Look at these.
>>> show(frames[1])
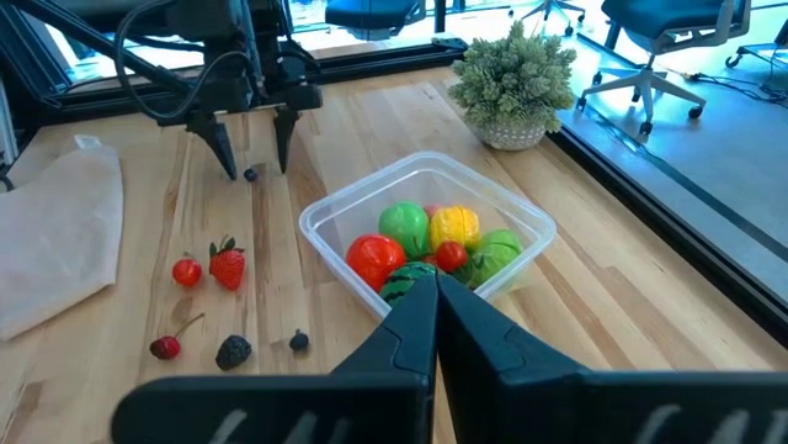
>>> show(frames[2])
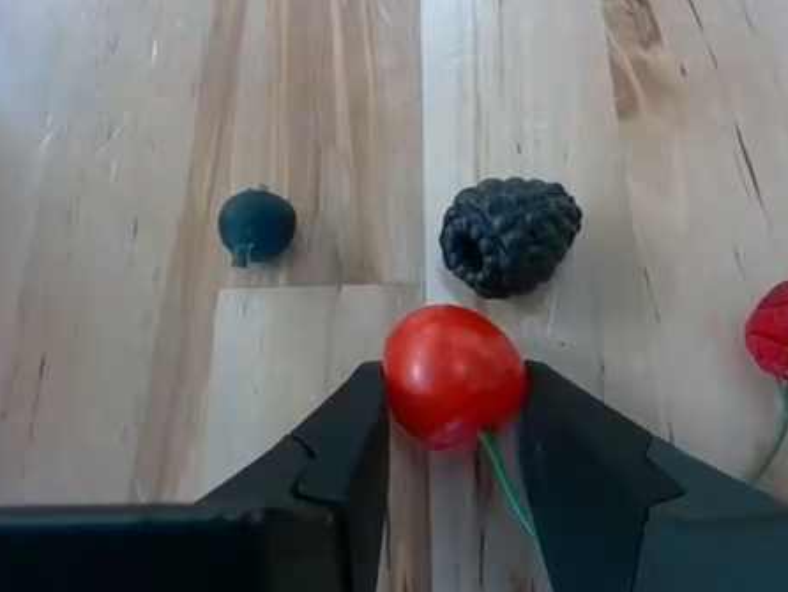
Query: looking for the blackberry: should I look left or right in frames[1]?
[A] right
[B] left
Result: B
